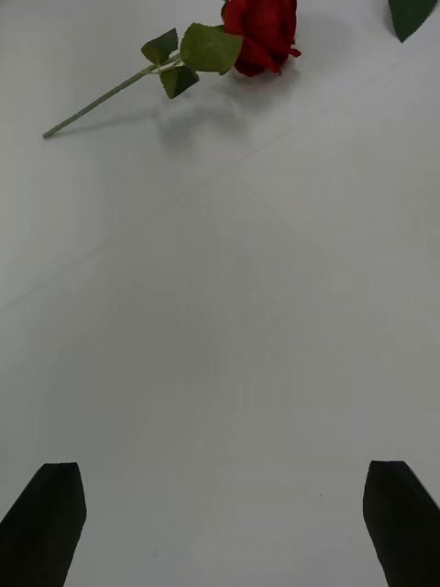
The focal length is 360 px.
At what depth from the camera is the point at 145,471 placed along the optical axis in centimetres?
28.7

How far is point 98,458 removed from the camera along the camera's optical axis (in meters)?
0.304

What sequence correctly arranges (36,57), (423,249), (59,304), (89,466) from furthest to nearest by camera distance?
(36,57)
(59,304)
(89,466)
(423,249)

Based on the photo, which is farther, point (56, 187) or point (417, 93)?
point (56, 187)

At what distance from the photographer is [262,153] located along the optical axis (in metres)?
0.323

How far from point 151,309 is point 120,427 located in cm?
10.4

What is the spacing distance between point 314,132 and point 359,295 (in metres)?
0.150

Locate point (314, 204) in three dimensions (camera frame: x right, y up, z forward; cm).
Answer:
(8.1, 7.3, 29.3)

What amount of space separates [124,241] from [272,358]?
7.24 inches

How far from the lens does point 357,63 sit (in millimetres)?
312

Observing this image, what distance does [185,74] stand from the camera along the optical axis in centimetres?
32.1

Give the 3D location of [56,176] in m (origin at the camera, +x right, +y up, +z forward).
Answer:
(-0.183, 0.136, 0.413)

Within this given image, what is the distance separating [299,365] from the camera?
0.265 meters

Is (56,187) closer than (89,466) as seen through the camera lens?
No

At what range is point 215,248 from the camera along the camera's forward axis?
0.315 meters

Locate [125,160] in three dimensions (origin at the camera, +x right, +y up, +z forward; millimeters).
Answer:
(-96, 143, 381)

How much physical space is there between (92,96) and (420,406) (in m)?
0.460

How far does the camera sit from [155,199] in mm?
352

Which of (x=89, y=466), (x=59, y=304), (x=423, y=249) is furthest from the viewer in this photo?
(x=59, y=304)

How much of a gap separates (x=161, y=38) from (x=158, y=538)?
15.76 inches

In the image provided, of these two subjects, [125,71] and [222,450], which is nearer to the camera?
[222,450]

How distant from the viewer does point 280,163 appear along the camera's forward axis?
314 mm

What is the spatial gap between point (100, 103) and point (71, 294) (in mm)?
214
